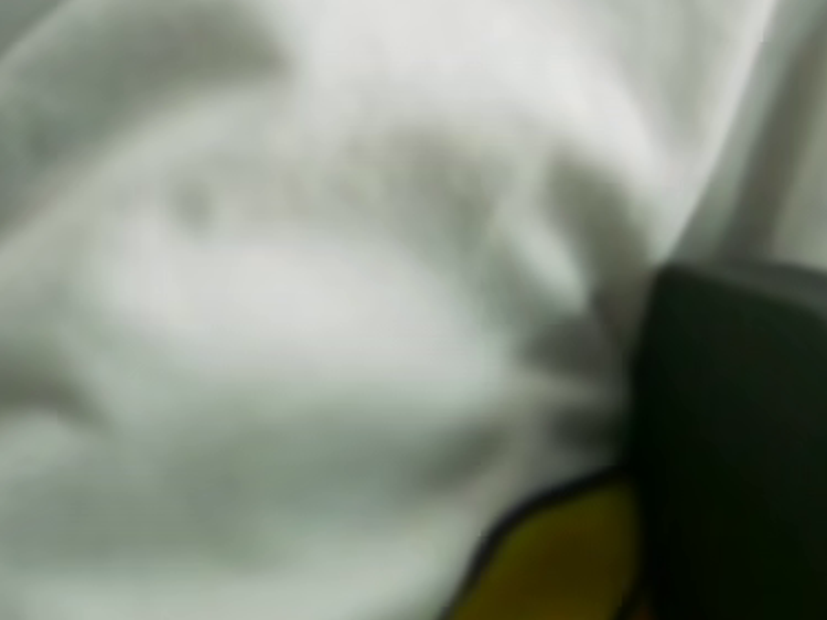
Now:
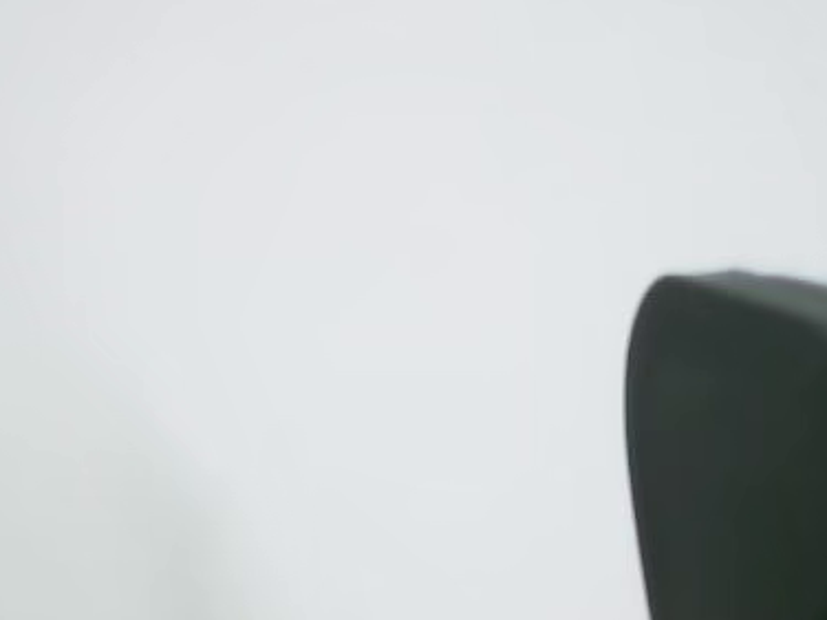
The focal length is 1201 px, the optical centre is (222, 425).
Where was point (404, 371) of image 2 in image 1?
out of view
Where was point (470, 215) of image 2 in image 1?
out of view
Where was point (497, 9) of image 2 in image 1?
out of view
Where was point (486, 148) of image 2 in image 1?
out of view
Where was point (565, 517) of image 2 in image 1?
out of view
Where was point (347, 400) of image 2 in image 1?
out of view
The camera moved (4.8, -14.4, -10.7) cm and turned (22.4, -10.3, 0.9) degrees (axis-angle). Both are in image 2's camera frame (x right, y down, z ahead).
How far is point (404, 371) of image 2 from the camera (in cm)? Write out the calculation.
Same point in image 1: out of view, so can't triangulate
Estimated depth ~ 31.3 cm
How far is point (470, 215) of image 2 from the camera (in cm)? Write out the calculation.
Same point in image 1: out of view, so can't triangulate
Estimated depth ~ 33.4 cm
